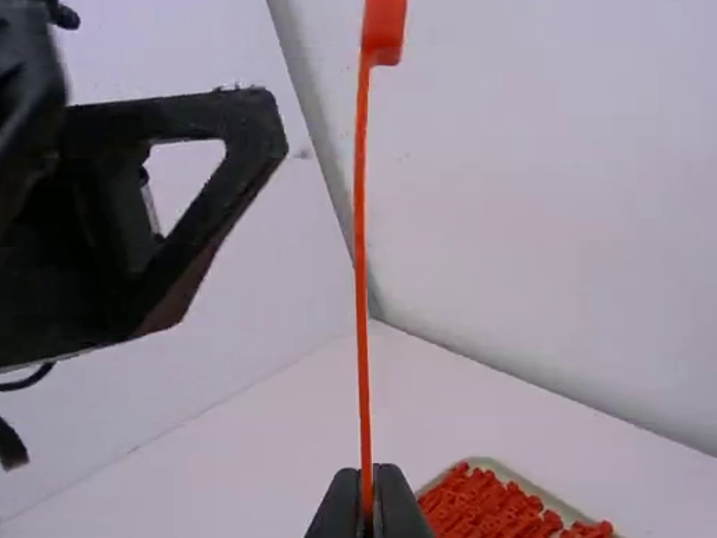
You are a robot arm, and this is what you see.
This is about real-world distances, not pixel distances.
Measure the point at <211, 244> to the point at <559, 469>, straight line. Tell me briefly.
It's about 48.4 cm.
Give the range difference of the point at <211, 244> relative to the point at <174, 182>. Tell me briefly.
Close to -64.4 cm.
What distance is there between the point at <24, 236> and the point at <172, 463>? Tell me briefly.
About 66.0 cm.
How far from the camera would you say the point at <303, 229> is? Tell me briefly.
Its depth is about 88.2 cm.
